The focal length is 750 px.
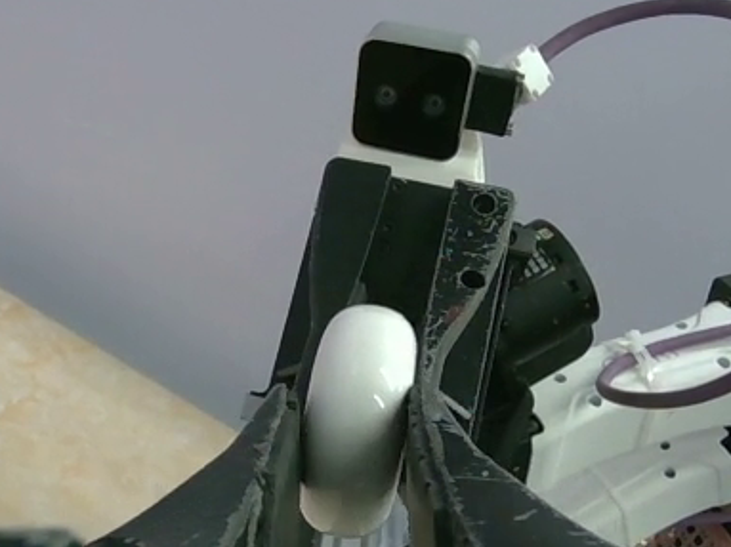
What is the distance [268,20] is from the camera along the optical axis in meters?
0.678

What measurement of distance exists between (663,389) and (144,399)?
48.0cm

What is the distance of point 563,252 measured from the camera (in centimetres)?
33.1

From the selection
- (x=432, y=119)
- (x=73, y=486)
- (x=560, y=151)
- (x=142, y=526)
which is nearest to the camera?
(x=142, y=526)

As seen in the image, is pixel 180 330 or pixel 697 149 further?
pixel 180 330

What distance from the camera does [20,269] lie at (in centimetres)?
75.8

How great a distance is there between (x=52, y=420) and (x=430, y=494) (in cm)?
57.9

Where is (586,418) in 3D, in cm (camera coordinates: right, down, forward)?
(11.5, 7.6, 38.7)

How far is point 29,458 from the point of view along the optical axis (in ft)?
1.795

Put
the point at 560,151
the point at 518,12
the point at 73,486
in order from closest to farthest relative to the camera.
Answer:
the point at 73,486
the point at 518,12
the point at 560,151

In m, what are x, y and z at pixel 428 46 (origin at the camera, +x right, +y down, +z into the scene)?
(0.022, -0.078, 0.261)

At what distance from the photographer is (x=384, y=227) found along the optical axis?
0.257 metres

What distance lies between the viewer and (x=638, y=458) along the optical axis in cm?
44.0

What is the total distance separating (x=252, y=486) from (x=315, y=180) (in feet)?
2.096

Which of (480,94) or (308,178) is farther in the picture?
(308,178)

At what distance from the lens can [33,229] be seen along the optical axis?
2.444 ft

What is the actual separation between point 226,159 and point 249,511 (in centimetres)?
65.9

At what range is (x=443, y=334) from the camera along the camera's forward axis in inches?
7.97

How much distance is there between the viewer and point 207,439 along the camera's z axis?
0.704 metres

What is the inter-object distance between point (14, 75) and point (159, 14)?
0.504 ft

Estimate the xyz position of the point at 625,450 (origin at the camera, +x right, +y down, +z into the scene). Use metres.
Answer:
(0.145, 0.100, 0.415)

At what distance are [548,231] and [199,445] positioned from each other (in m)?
0.461

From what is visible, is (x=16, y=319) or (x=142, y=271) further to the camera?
(x=142, y=271)
